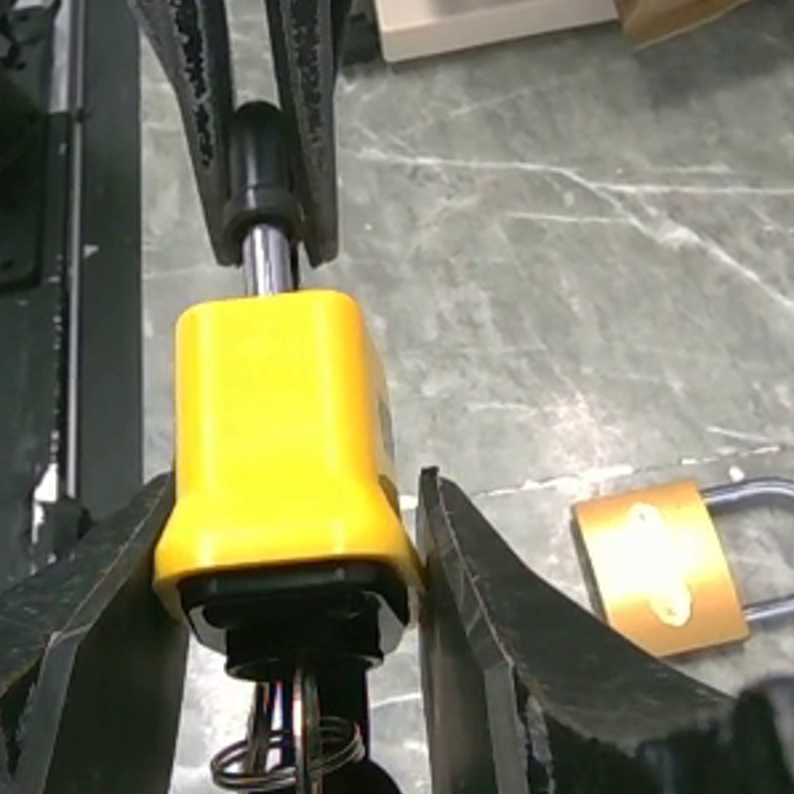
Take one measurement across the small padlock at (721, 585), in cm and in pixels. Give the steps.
Real size ≈ 5.9 cm
Edges: (702, 491), (732, 639)
Size in the image = sqrt((732 - 702)^2 + (639 - 491)^2) = 151 px
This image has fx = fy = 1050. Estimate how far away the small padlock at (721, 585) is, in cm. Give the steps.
Depth = focal length * real size / size in the image = 1050 * 5.9 / 151 = 41.0 cm
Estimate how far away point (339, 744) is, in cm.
12.4
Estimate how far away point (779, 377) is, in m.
0.45
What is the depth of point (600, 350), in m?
0.47
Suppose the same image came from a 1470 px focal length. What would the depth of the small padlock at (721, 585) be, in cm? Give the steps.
Depth = focal length * real size / size in the image = 1470 * 5.9 / 151 = 57.4 cm
